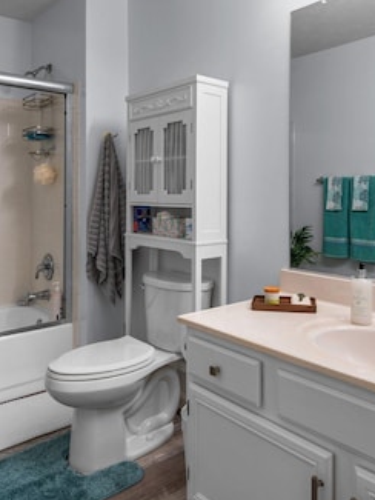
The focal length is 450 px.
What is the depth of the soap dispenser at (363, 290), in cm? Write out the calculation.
Opposite edges: (361, 263), (361, 325)
True span ≈ 20.0 cm
Span in the image = 325 − 263 = 62 px
Depth = focal length × true span / span in the image = 450 × 20.0 / 62 = 145.2 cm
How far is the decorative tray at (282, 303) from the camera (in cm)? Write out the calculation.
Opposite edges: (251, 302), (317, 305)
True span ≈ 23.4 cm
Span in the image = √((317 − 251)² + (305 − 302)²) = 66 px
Depth = focal length × true span / span in the image = 450 × 23.4 / 66 = 159.5 cm
